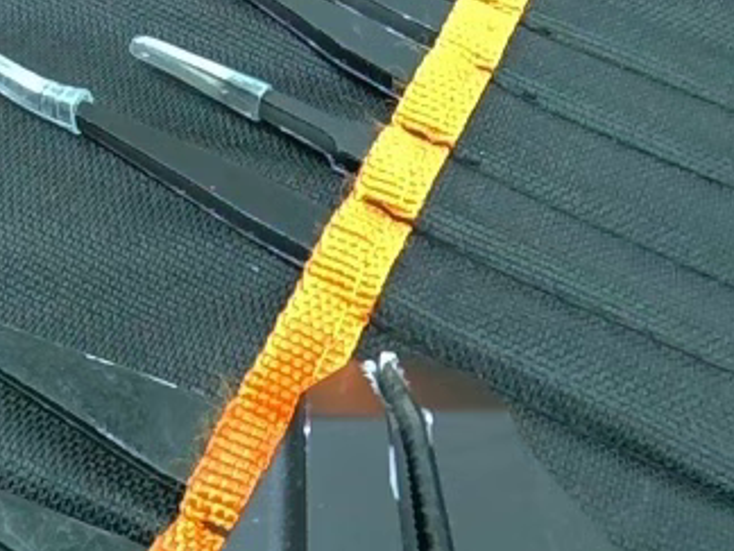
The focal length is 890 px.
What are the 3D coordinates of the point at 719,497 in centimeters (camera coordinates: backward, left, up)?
(-10.1, -4.0, -2.5)

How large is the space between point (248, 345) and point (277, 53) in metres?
0.050

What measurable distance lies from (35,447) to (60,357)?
11 millimetres

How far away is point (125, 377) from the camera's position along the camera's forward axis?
0.103 m

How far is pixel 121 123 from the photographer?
4.79 inches

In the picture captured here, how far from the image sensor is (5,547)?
90 millimetres

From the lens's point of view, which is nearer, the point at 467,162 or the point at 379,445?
the point at 379,445

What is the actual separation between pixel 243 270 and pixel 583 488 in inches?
1.92

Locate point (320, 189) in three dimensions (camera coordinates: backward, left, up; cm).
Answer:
(-12.0, 0.6, 1.1)

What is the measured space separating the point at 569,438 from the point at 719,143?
53 mm

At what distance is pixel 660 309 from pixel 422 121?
41 millimetres

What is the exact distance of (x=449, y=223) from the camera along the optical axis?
0.392 feet

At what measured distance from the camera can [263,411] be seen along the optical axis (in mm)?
103

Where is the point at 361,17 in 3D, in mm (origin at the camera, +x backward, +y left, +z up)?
(-135, 1, 38)

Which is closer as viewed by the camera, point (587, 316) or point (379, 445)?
point (379, 445)

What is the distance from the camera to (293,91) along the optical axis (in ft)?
0.430

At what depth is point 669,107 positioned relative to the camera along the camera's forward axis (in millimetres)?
133

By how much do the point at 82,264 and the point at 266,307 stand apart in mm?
24

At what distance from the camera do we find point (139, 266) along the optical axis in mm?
112

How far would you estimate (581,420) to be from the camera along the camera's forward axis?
0.105 m

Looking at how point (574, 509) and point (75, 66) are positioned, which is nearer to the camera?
point (574, 509)

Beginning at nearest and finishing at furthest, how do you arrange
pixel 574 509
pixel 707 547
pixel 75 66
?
pixel 574 509, pixel 707 547, pixel 75 66

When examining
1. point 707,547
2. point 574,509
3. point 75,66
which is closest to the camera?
point 574,509
